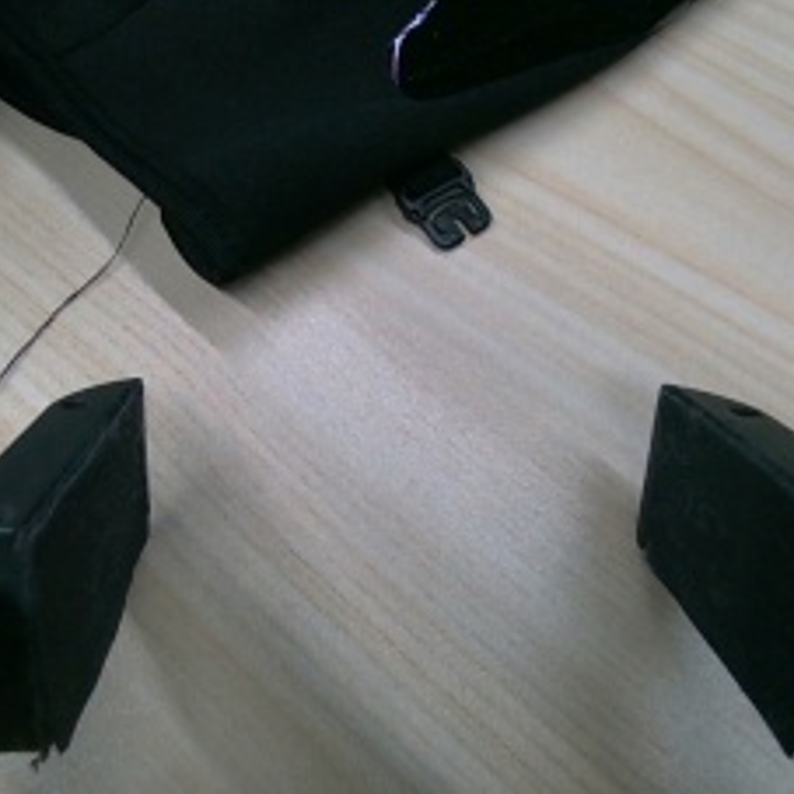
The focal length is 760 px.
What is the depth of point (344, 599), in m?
0.10
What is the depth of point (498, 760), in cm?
9.3
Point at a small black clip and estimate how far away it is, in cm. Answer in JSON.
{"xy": [445, 194], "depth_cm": 12.9}
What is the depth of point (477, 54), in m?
0.13
